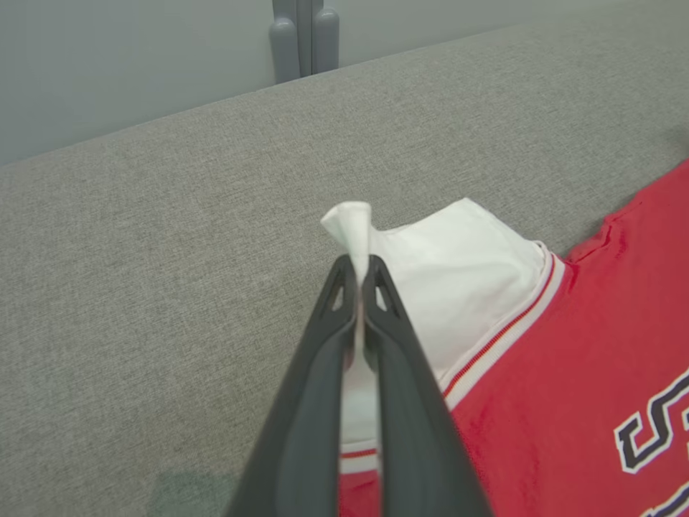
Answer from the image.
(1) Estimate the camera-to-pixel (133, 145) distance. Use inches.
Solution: 9.1
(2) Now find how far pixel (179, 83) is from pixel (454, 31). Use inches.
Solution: 18.8
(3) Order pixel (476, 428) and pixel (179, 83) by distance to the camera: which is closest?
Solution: pixel (476, 428)
